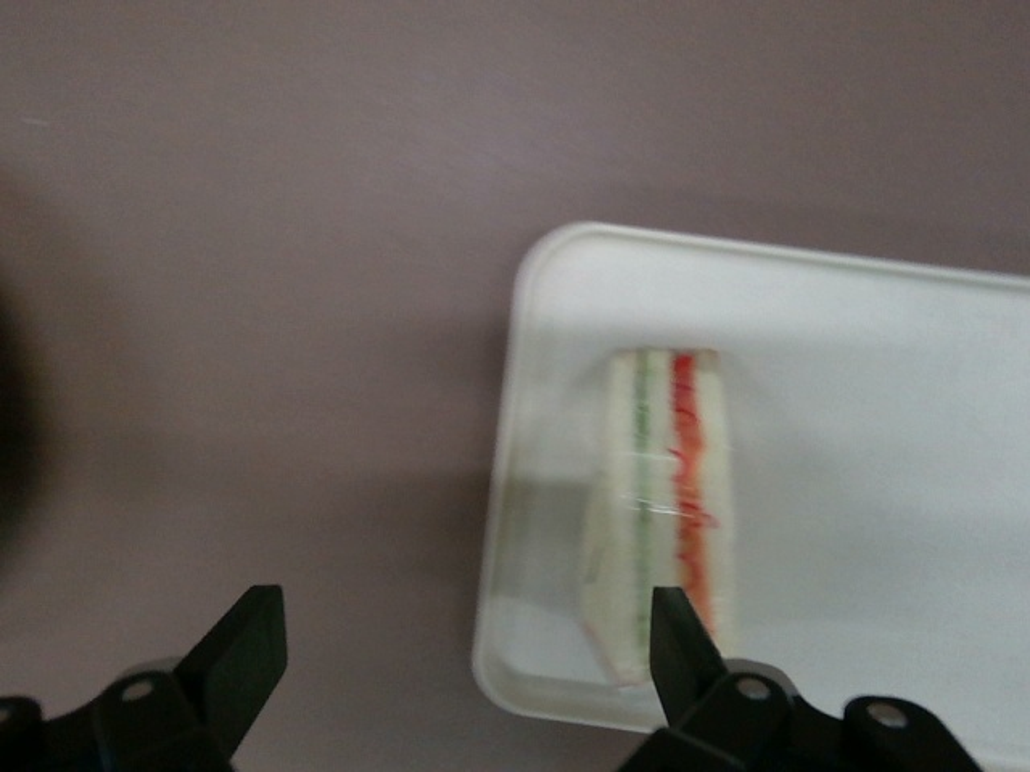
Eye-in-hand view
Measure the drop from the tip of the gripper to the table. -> I'd estimate 15.4cm.
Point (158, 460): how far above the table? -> It's 0.0cm up.
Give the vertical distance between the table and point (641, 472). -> It's 5.0cm up.
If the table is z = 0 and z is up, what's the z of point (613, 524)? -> Its height is 6.7cm.
